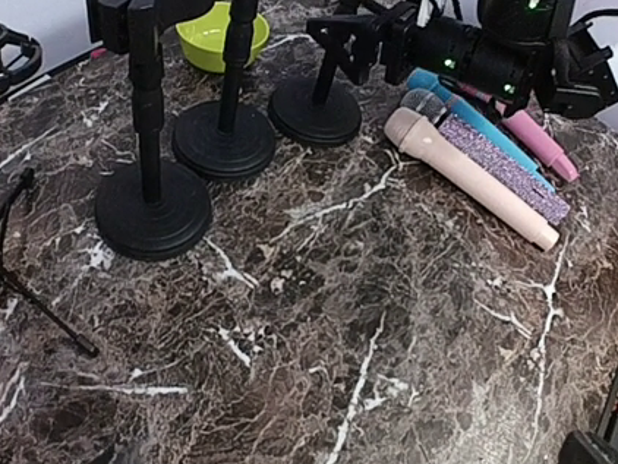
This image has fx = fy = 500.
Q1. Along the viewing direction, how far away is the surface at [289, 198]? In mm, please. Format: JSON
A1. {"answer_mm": 496}

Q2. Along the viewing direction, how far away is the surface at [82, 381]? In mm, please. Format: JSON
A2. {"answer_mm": 351}

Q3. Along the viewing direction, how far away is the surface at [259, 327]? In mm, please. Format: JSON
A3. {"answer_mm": 411}

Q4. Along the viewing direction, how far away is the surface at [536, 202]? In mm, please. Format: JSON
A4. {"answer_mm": 528}

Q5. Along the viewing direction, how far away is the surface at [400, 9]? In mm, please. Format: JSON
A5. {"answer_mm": 410}

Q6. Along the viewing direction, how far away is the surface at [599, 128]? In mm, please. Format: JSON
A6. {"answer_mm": 715}

